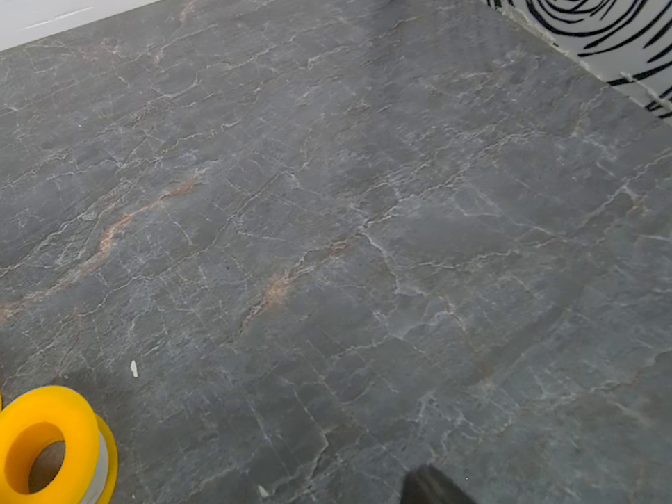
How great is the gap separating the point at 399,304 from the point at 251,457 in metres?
0.104

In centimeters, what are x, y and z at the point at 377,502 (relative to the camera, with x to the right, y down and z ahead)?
(1.3, 9.3, 20.6)

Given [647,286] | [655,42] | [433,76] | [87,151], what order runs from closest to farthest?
[647,286], [87,151], [433,76], [655,42]

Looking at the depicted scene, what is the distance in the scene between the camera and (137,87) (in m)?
0.364

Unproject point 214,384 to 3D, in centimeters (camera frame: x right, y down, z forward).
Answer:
(-6.0, 6.1, 22.5)

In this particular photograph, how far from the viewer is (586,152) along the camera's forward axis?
0.331 metres

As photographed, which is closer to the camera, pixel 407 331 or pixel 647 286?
pixel 407 331

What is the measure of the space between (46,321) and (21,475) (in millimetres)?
83

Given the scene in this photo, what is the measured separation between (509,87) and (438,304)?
17.9cm

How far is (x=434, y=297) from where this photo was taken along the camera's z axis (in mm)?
264

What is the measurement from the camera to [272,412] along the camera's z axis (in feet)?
0.726

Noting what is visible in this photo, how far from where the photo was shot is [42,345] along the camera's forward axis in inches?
8.89

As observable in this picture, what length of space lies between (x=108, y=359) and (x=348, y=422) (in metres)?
0.122

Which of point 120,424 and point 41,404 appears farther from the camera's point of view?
point 120,424

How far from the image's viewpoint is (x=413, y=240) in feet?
0.933

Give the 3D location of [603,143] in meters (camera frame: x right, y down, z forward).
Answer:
(0.149, -0.061, 0.335)

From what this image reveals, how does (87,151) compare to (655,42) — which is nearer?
(87,151)

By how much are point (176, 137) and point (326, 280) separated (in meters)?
0.159

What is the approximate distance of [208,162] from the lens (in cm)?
31.5

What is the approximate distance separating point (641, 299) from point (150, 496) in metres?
0.241

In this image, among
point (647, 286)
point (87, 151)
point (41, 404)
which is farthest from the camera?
point (87, 151)

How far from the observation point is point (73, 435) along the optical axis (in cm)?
17.9

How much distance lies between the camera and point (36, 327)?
232mm
